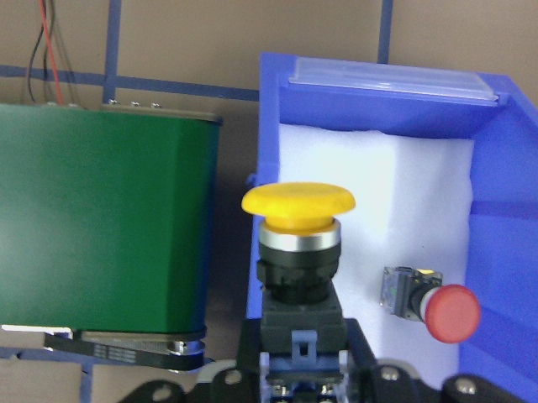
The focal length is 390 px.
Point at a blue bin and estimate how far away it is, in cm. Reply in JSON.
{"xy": [430, 104], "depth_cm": 29.2}
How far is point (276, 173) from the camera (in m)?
0.21
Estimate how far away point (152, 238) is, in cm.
26.5
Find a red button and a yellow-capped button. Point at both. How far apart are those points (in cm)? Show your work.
Red button: at (452, 308), depth ≈ 24.7 cm
Yellow-capped button: at (294, 207), depth ≈ 13.3 cm
Offset across the image ≈ 12.5 cm
Depth offset = 24.7 - 13.3 = 11.4 cm
Total distance = √(offset across the image² + depth offset²) = √(12.5² + 11.4²) = 16.9 cm
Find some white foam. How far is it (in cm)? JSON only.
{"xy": [409, 184], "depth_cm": 32.5}
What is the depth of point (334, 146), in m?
0.32
